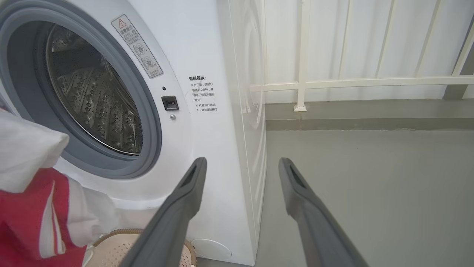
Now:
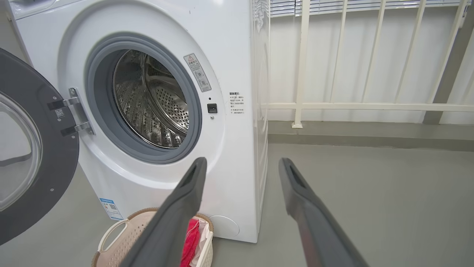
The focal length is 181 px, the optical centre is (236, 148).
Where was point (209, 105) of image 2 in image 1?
[164, 99]
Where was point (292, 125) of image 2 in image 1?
[295, 108]
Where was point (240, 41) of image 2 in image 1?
out of view
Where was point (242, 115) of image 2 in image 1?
[215, 113]
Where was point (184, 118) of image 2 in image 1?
hidden
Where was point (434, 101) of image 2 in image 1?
[461, 72]
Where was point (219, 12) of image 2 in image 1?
out of view
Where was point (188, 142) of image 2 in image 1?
[148, 152]
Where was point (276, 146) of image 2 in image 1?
[277, 134]
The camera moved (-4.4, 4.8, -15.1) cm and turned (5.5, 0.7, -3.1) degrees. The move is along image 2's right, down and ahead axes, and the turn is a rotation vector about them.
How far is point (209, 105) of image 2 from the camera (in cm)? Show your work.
In image 1: (164, 99)
Lens distortion: small
With the camera's turn undone = (164, 99) rotated by (-5.5, -0.7, 3.1) degrees = (165, 113)
Shift in x = 165 - 209 = -44 px
Pixels from centre = 165 - 236 = -71 px
Depth = (focal length * move right - pixels from centre * move ahead) / shift = (181 * (-4.4) - (-71) * (-15.1)) / (-44) = (-796.4 - 1072.1) / (-44) = -1868.5 / (-44) = 42.5 cm
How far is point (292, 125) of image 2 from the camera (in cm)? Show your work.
In image 1: (295, 108)
Lens distortion: small
With the camera's turn undone = (295, 108) rotated by (-5.5, -0.7, 3.1) degrees = (293, 129)
Shift in y = 129 - 125 = 4 px, too small to triangulate
Depth by eye: about 135.3 cm
